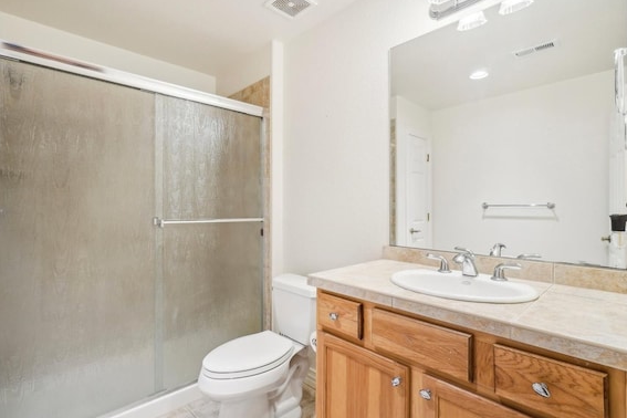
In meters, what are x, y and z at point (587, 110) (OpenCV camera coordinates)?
(0.96, -0.35, 1.08)

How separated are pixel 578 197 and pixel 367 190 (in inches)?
35.2

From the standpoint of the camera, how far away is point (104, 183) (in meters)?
1.65

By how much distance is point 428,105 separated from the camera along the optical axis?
1501 millimetres

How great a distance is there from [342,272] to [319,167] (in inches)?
34.4

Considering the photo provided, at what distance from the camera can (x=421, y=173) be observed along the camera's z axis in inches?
60.5

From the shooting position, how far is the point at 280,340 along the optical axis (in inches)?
65.6

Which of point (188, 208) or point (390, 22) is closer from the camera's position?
point (390, 22)

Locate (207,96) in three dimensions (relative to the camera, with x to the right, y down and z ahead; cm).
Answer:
(-68, -72, 202)

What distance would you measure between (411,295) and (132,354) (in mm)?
1615

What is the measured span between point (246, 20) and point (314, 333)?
193 cm

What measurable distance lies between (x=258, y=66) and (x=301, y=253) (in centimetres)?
143

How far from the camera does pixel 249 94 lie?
2420 mm

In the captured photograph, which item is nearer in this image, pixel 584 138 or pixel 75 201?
pixel 584 138

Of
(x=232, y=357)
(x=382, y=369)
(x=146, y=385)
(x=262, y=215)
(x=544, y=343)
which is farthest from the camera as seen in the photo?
(x=262, y=215)

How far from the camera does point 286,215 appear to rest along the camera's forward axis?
7.37 ft

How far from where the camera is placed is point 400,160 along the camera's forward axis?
1.58 meters

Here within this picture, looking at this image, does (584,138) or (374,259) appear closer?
(584,138)

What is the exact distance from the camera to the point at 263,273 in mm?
2277

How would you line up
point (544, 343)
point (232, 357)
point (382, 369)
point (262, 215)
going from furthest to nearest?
point (262, 215), point (232, 357), point (382, 369), point (544, 343)

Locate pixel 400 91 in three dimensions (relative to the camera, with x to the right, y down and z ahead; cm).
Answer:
(45, -60, 158)

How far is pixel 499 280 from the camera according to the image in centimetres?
112

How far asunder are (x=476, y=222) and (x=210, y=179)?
157cm
